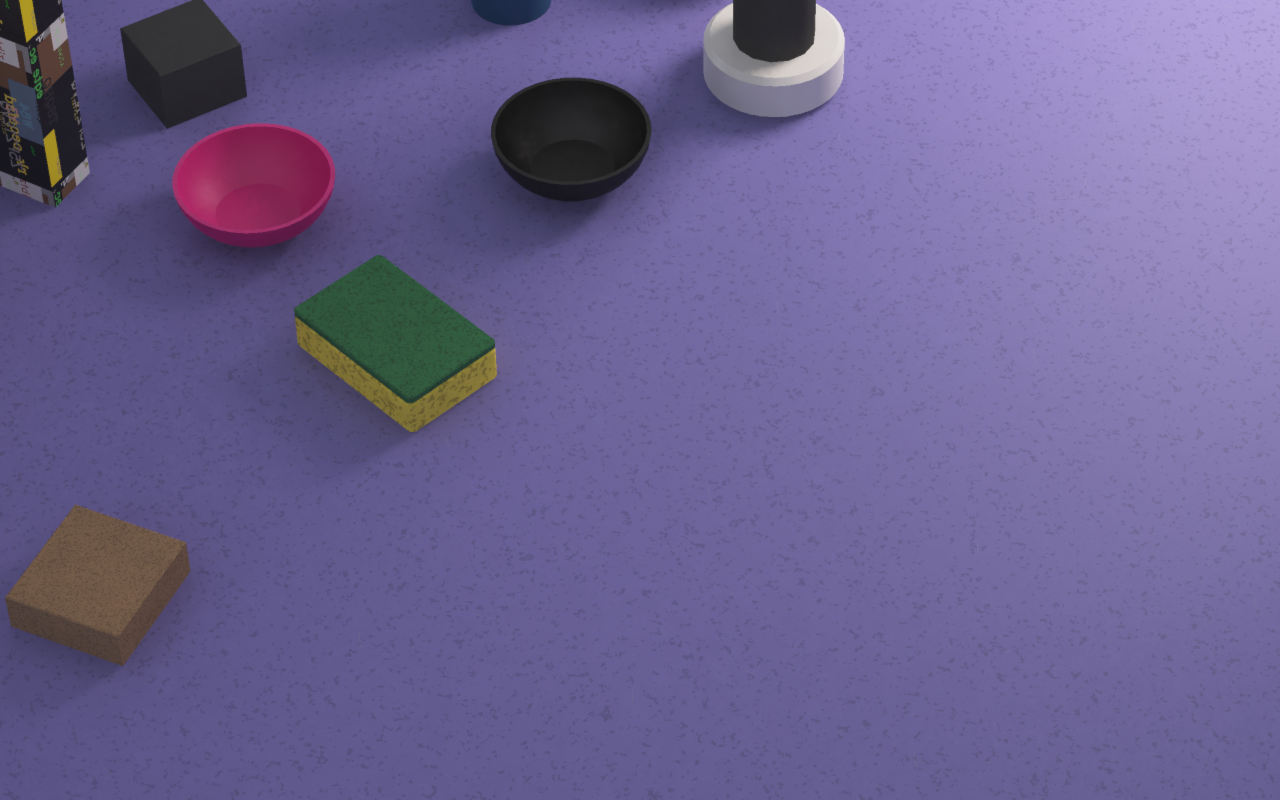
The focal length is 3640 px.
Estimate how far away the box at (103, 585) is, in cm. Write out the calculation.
Real span: about 8.1 cm
Opposite edges: (33, 561), (164, 607)
Apparent span = sqrt((164 - 33)^2 + (607 - 561)^2) = 139 px
Depth = focal length * real span / apparent span = 3640 * 8.1 / 139 = 212.1 cm
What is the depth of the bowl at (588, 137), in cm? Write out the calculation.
Real span: about 10.3 cm
Opposite edges: (493, 144), (650, 134)
Apparent span = sqrt((650 - 493)^2 + (144 - 134)^2) = 157 px
Depth = focal length * real span / apparent span = 3640 * 10.3 / 157 = 238.8 cm
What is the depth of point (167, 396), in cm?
226.0
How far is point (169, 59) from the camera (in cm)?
241.1
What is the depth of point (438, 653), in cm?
211.3
